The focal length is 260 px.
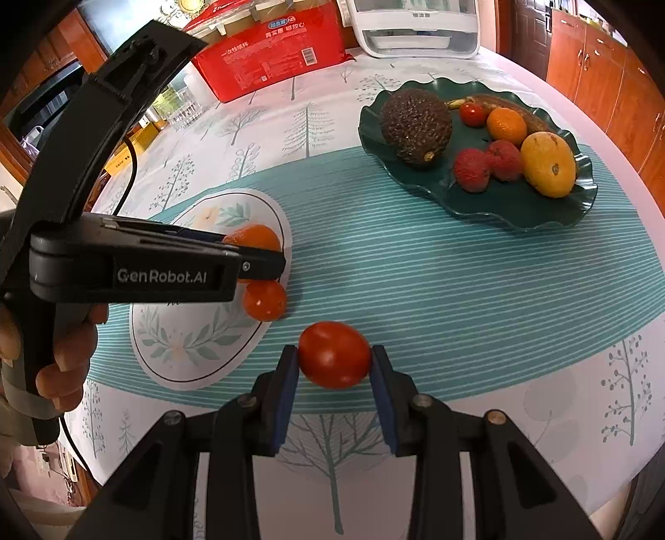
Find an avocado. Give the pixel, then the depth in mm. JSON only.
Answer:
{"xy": [415, 124], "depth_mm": 152}

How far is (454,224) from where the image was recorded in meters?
0.17

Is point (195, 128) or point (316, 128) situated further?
point (195, 128)

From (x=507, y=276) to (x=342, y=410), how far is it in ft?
0.44

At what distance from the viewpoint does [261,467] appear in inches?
5.03

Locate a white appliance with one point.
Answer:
(415, 29)

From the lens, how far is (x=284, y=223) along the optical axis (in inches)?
7.97

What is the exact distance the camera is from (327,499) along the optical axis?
11.1cm

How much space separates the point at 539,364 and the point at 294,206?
0.724 ft

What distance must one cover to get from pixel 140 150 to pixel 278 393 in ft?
2.38

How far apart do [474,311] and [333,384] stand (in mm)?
96

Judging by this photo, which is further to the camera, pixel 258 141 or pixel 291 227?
pixel 258 141

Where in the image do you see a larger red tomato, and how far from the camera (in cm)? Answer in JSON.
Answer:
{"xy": [334, 359], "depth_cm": 10.7}

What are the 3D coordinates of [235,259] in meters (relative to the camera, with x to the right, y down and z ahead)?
(-0.037, -0.010, 0.090)

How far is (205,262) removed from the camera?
81mm

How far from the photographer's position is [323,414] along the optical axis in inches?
5.35

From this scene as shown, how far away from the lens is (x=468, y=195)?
15.6cm

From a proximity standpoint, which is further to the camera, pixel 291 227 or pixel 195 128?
pixel 195 128

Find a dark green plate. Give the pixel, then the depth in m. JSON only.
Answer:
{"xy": [519, 212], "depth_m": 0.139}

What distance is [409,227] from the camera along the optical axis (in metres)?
0.17

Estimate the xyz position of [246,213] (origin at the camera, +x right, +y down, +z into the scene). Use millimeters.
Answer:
(-81, -67, 220)
